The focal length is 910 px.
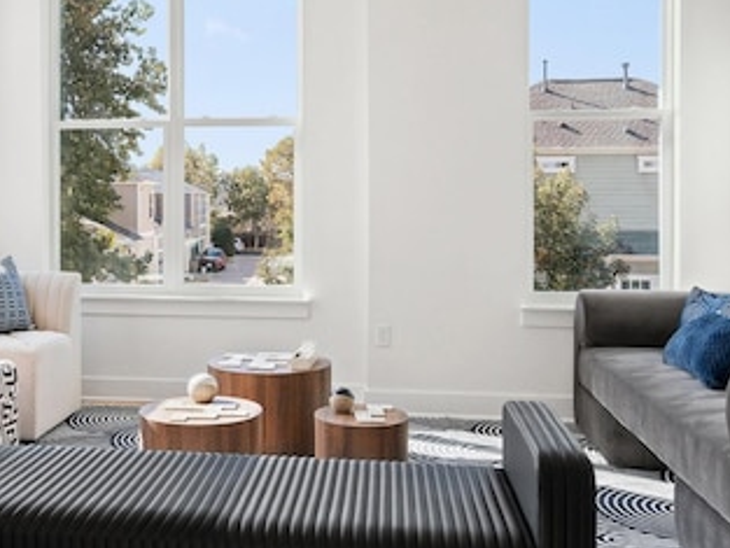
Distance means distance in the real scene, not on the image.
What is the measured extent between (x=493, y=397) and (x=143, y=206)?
7.38 ft

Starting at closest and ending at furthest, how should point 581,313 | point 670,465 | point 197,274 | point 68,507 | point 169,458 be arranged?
1. point 68,507
2. point 169,458
3. point 670,465
4. point 581,313
5. point 197,274

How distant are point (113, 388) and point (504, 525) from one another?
3713 mm

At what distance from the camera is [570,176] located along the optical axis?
5055 millimetres

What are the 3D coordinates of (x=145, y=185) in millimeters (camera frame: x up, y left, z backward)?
(524, 1305, -5291)

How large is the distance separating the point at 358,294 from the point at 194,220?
105cm

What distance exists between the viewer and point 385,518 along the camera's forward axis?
197cm

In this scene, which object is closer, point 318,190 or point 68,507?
point 68,507

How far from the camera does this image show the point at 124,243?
530 cm

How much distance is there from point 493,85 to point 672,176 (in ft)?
3.45

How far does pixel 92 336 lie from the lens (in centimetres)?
525

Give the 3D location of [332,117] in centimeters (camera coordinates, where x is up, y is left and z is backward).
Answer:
(88, 19, -512)

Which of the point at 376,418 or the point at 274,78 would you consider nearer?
the point at 376,418

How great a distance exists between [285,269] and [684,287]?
2.11 metres

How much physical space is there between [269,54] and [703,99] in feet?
7.63

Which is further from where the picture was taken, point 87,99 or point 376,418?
point 87,99

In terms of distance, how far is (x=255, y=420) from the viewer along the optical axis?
3.36 metres

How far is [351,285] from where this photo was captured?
522cm

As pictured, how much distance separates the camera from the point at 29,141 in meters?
5.17

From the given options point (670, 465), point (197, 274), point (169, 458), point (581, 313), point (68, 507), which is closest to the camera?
point (68, 507)

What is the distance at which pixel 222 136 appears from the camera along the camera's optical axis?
5254 millimetres

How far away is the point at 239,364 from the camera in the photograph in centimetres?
404

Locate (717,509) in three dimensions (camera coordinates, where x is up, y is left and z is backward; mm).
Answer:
(-652, -973, -2798)
